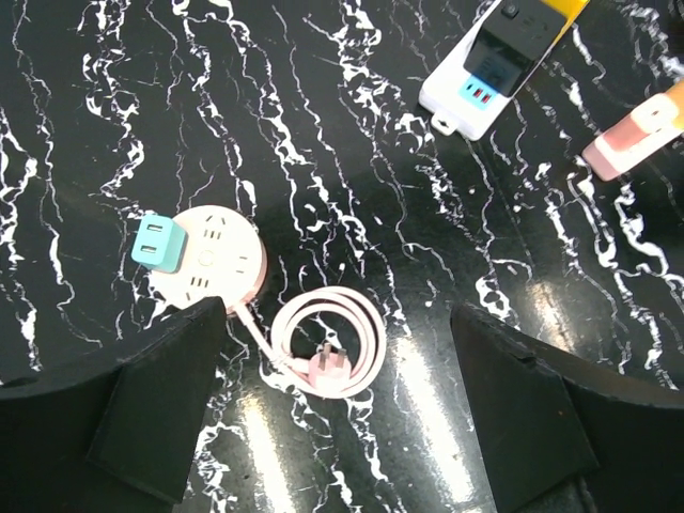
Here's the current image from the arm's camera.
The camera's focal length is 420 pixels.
the point at 336,482 vs the point at 159,67 nearer ... the point at 336,482
straight-line distance the point at 159,67 to the point at 391,65 ... 10.0 inches
the point at 104,105 or the round white socket hub at pixel 208,257 farther away ... the point at 104,105
the point at 16,354 z-depth ... 15.0 inches
camera distance difference the point at 370,217 vs the point at 136,366 ... 13.0 inches
camera-to-point at 391,65 distance ... 18.1 inches
